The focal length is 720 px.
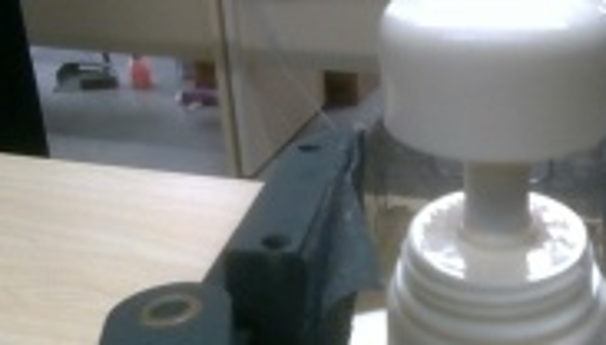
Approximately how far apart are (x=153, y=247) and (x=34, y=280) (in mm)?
73

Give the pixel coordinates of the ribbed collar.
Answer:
[498, 290]

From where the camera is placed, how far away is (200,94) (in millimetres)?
2457

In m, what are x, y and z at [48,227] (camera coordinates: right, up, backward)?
(-0.177, -0.038, -0.564)

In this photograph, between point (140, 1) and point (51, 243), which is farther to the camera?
point (140, 1)

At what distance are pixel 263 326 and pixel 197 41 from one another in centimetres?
187.4

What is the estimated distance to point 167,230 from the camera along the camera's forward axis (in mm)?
545

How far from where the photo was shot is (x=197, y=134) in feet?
7.50

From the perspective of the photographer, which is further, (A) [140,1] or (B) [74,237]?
(A) [140,1]

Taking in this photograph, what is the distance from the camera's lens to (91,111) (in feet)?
8.23

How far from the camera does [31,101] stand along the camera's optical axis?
1.53 meters

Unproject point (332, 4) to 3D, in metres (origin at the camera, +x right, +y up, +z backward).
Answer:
(0.075, 0.402, -1.731)

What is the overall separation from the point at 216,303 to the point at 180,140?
2204 mm

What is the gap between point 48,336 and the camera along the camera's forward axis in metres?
0.45

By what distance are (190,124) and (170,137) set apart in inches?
4.32

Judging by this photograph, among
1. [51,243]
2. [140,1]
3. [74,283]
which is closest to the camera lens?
[74,283]

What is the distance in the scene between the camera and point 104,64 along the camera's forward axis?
278.3 centimetres

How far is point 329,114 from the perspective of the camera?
2.29 m
